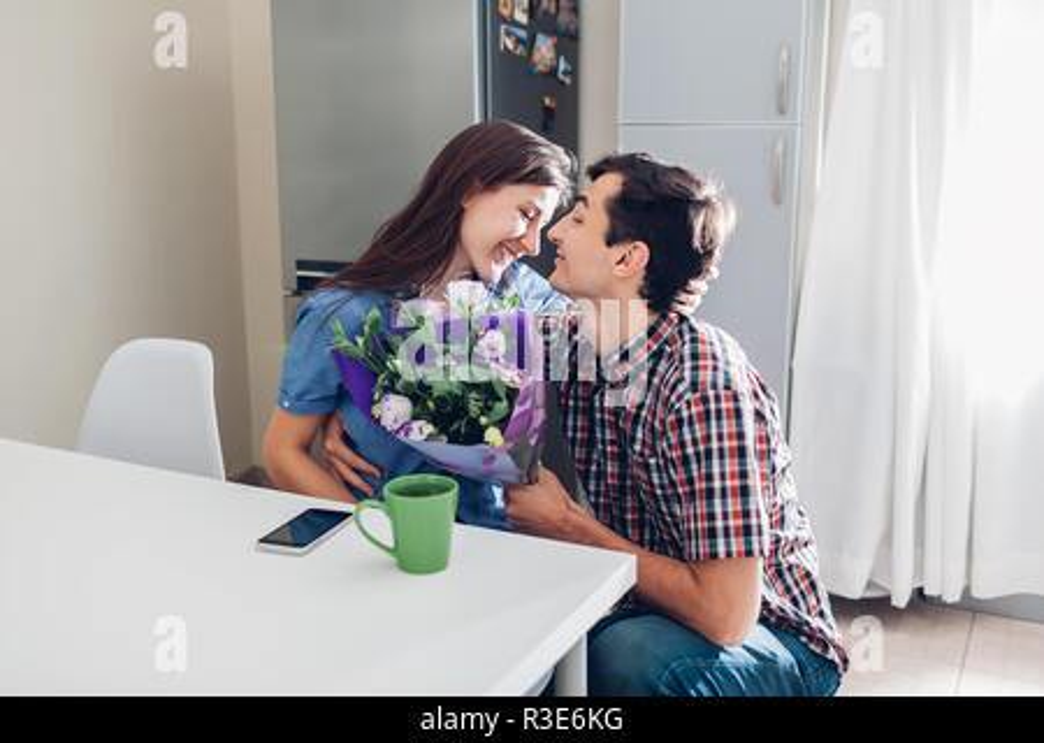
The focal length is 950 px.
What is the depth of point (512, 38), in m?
2.565
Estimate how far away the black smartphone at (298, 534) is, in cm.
119.8
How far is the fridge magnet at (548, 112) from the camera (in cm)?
281.1
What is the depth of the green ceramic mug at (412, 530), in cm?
107.9
